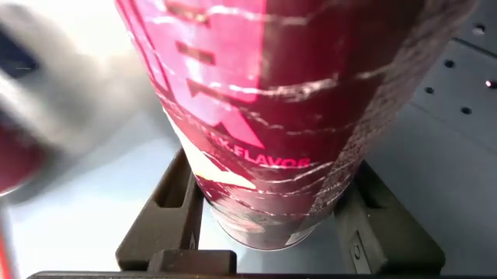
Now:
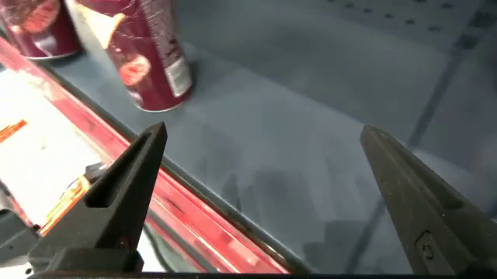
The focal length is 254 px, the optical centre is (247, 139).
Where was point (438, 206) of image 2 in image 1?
on the gripper
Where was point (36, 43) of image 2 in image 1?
out of view
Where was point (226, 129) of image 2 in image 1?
out of view
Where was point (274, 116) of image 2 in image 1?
out of view
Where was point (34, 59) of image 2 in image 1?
out of view
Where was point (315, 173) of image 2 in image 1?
out of view
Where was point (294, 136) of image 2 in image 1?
out of view
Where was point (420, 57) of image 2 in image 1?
out of view
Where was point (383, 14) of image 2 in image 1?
out of view
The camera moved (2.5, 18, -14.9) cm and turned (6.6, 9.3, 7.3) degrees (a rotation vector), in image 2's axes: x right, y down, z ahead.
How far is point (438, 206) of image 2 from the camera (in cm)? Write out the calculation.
In image 1: it moves with the camera, so can't triangulate
Depth by eye: about 7.5 cm
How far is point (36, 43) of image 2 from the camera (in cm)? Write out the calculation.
In image 1: out of view, so can't triangulate
Depth by eye: about 28.4 cm
